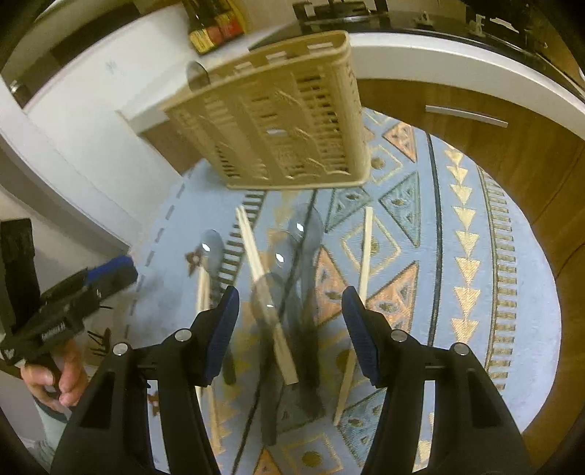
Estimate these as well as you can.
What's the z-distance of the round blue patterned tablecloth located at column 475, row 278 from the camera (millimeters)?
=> It's about 145mm away.
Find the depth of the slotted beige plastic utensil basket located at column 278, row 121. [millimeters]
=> Roughly 169mm from the viewpoint.
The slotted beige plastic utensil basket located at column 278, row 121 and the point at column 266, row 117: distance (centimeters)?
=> ~1.1cm
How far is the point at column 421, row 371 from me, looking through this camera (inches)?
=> Depth: 2.2in.
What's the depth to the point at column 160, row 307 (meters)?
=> It's 0.247m away.
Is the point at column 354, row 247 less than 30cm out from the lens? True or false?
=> true
